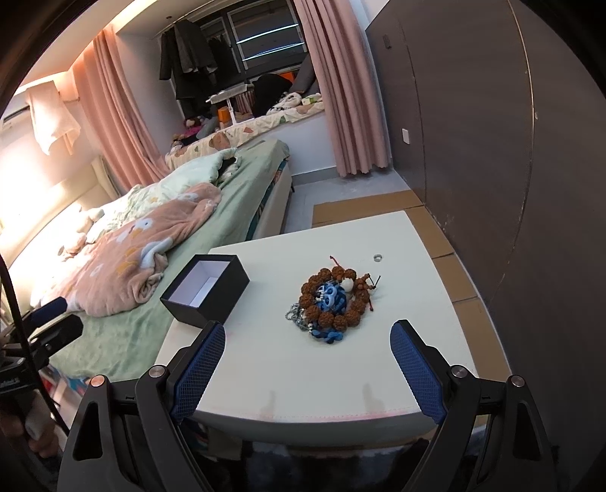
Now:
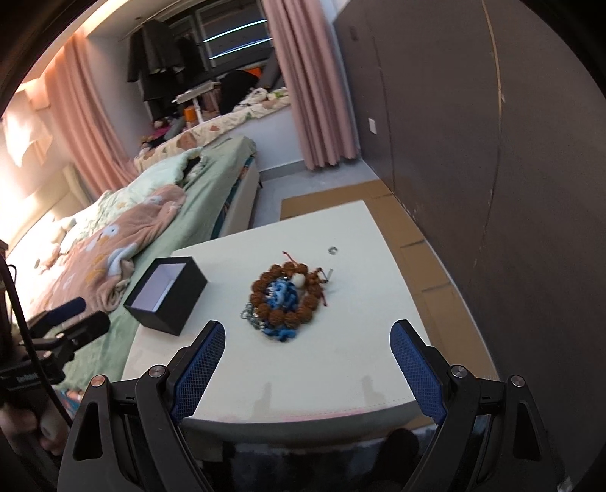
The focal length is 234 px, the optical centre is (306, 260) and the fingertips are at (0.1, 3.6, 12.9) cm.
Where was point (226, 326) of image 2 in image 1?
[267, 326]
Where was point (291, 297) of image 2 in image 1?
[340, 300]
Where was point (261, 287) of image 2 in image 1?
[311, 290]
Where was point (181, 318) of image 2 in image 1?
[222, 316]
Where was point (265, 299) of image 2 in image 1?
[315, 302]
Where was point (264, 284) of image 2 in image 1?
[314, 286]
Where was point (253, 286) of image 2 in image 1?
[303, 288]
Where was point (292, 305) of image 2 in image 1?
[341, 309]
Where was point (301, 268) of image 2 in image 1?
[350, 273]
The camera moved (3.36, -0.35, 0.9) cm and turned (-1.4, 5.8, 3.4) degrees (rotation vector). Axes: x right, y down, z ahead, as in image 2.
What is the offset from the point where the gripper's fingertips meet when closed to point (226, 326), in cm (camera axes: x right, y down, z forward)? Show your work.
Match in image 1: (267, 326)
Lens distortion: too large to triangulate
Estimated depth ≈ 29.8 cm
Right of the camera ≈ -11.0 cm
Down from the camera ≈ 9.0 cm
Offset = (right, down, depth) - fingertips = (-11.0, 9.0, 29.8) - (0.1, 3.6, 12.9) = (-11.1, 5.4, 16.9) cm
Between the fingers? no
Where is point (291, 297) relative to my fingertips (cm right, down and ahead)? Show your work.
Match in image 1: (340, 300)
Lens distortion: small
Without the rotation = (340, 300) rotated by (1.4, -5.8, -3.4) degrees = (318, 292)
Parallax in x = 318 - 291 = 27 px
Pixels from centre = 318 - 306 = 12 px
Depth = (focal length · move right - pixels from centre · move ahead) / parallax = (234 · 3.36 - 12 · 0.9) / 27 = (786.24 - 10.8) / 27 = 775.44 / 27 = 28.7 cm
Right of the camera = (x - centre x) · depth / focal length = (291 - 306) · 28.7 / 234 = -1.8 cm
Down from the camera = (y - centre y) · depth / focal length = (297 - 260) · 28.7 / 234 = 4.5 cm
Offset = (right, down, depth) - fingertips = (-1.8, 4.5, 28.7) - (0.1, 3.6, 12.9) = (-1.9, 0.9, 15.8) cm
Between the fingers? no
